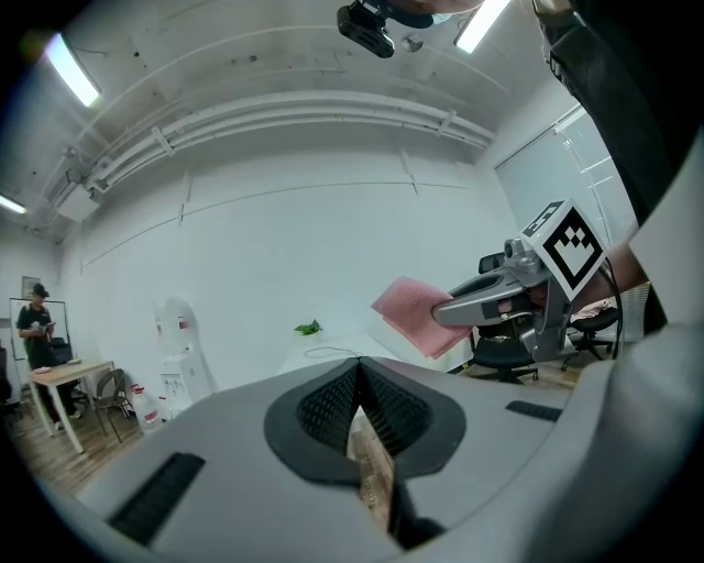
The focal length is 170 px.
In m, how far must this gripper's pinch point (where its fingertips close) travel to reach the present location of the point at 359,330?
1.34

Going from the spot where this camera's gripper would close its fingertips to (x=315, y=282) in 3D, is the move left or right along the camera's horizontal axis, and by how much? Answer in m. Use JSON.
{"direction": "left", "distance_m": 0.334}

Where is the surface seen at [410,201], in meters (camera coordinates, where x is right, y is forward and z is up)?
(0.611, 1.644, 0.842)

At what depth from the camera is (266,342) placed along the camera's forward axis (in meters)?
1.23

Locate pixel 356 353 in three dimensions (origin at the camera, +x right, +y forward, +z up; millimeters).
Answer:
(16, 912, -428)

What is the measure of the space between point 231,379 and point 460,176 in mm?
3555

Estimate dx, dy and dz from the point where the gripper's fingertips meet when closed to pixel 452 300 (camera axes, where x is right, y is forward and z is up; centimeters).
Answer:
(11.0, 7.2, 2.8)

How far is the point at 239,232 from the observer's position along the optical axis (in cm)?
128.2

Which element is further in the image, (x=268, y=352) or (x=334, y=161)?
(x=334, y=161)

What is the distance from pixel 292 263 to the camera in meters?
1.35

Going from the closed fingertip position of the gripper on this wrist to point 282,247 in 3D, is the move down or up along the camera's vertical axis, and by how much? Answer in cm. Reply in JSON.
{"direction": "up", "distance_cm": 32.5}

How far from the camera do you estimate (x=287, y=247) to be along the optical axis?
1353 millimetres

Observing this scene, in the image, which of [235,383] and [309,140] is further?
[309,140]

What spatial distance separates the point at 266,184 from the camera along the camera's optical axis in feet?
4.51

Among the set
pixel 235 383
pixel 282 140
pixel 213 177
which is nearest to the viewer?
pixel 235 383

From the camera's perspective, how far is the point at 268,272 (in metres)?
1.30

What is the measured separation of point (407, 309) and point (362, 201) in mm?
1549

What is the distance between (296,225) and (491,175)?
9.602ft

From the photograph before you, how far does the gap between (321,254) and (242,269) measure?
0.70 metres

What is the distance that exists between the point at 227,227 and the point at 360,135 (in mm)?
1816

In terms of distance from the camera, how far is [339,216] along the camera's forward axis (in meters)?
1.47

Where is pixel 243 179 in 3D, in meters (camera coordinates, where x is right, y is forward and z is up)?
(-1.104, 1.334, 1.002)

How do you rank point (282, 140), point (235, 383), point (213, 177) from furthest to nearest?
1. point (282, 140)
2. point (213, 177)
3. point (235, 383)

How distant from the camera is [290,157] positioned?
4.760ft

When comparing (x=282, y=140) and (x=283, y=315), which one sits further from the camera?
(x=282, y=140)

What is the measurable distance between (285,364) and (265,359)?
18.51 inches

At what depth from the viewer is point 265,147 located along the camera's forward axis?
141.2cm
